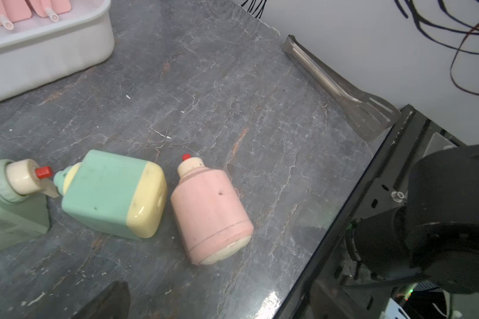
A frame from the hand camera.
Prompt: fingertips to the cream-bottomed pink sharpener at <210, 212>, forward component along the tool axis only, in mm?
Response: 58 mm

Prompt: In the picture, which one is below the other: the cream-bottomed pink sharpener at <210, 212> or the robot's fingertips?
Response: the robot's fingertips

